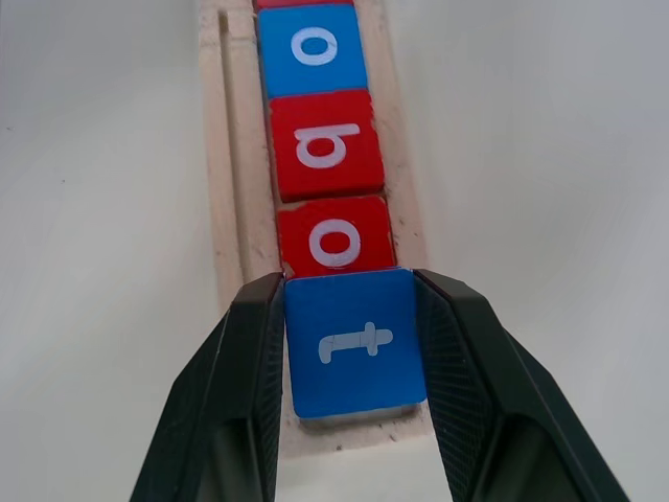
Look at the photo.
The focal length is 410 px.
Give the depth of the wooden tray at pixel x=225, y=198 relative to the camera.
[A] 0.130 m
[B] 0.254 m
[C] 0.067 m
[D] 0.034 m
[A]
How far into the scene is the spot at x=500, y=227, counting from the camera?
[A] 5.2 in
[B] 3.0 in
[A]
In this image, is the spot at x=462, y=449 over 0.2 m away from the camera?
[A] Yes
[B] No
[B]
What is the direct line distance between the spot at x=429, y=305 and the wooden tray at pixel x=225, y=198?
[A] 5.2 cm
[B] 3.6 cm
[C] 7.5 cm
[C]
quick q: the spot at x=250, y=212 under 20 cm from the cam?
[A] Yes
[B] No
[A]
